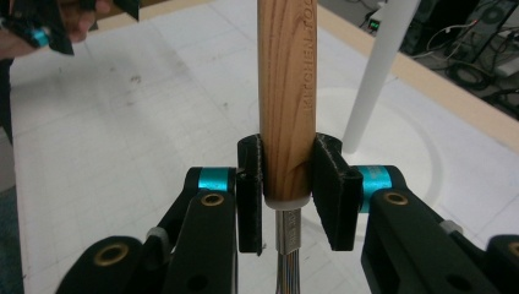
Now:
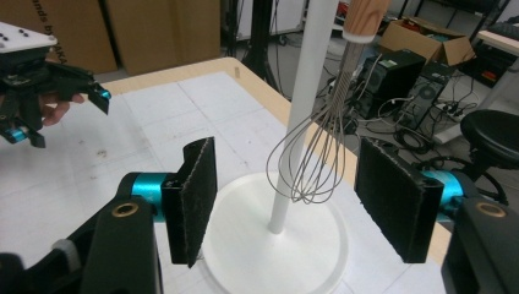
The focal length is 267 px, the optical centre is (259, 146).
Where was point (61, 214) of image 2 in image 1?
[102, 141]
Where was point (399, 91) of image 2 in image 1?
[456, 16]
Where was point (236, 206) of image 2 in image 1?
hidden
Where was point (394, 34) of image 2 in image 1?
out of view
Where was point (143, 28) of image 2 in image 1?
out of view
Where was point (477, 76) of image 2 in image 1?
out of view
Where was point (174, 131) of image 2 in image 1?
[212, 53]
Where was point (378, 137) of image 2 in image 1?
hidden
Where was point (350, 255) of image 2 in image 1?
[446, 174]
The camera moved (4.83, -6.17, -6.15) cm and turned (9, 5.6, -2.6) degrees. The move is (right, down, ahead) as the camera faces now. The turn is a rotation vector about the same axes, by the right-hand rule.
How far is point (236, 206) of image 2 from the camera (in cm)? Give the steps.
In image 1: hidden, so can't triangulate
Depth ≈ 39.0 cm
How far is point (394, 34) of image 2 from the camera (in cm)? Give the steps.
In image 1: out of view, so can't triangulate
Depth ≈ 231.7 cm
